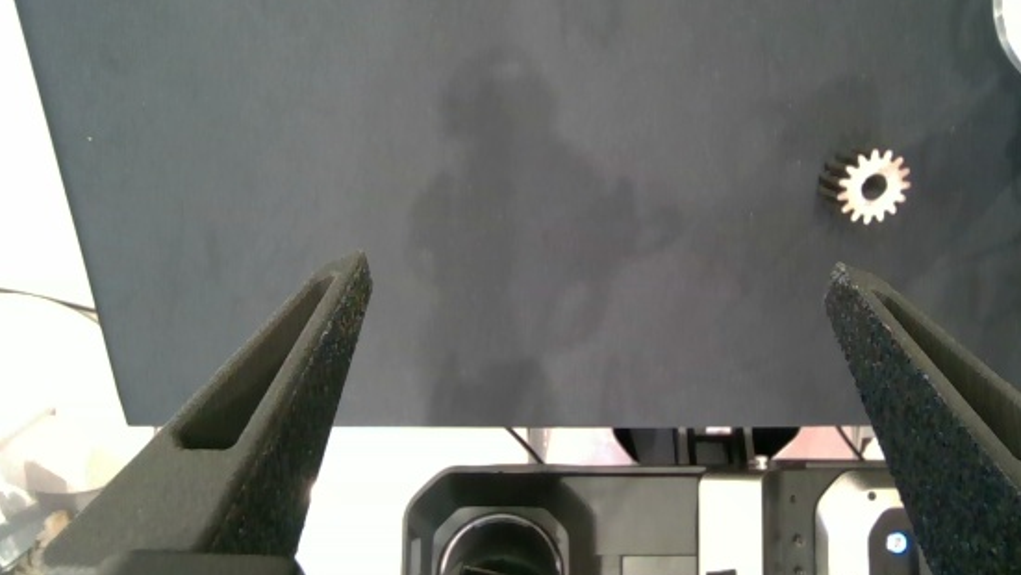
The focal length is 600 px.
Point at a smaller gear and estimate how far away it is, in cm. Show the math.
Pixel: (864, 178)
Edges: (861, 150), (870, 220)
Size in the image = √((870 − 861)² + (220 − 150)²) = 71 px
Actual size ≈ 4.1 cm
Distance from the camera = focal length × actual size / size in the image = 600 × 4.1 / 71 = 34.6 cm
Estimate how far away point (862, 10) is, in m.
0.332
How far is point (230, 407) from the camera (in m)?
0.086
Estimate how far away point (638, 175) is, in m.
0.358
